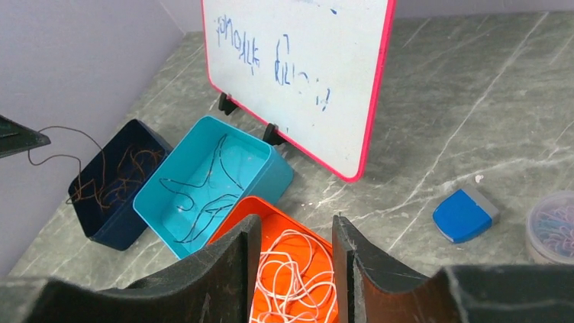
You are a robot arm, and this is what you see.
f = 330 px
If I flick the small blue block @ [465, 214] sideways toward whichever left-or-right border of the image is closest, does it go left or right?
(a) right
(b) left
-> (a)
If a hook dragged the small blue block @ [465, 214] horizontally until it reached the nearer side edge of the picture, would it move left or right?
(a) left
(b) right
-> (b)
